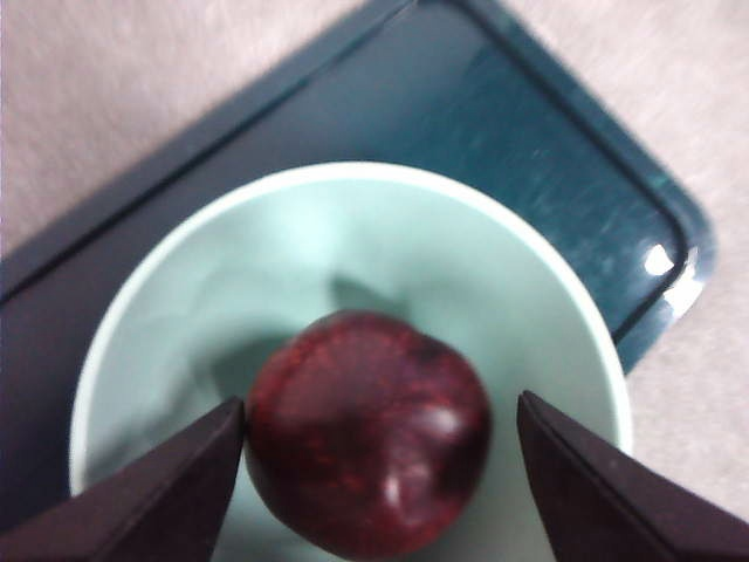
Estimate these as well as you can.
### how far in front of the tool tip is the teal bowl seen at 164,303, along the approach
The teal bowl seen at 164,303 is 1.4 centimetres ahead.

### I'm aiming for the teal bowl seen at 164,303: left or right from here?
My answer: left.

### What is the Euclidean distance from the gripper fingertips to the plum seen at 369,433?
Roughly 2.7 centimetres.

